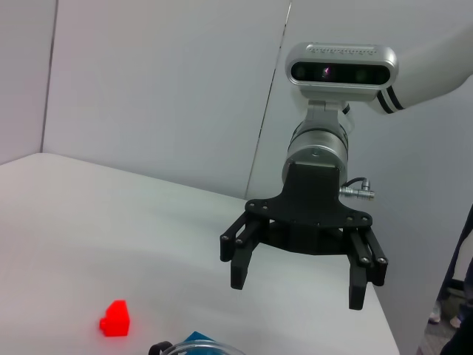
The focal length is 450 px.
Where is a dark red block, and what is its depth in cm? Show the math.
Location: (115, 323)
Endpoints: (114, 301), (114, 336)
Size in the image = 336 − 301 = 35 px
Actual size ≈ 3.1 cm
Depth = focal length × actual size ÷ size in the image = 450 × 3.1 ÷ 35 = 39.9 cm
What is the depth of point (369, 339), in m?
0.47
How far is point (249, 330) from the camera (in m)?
0.44
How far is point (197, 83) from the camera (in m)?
0.81
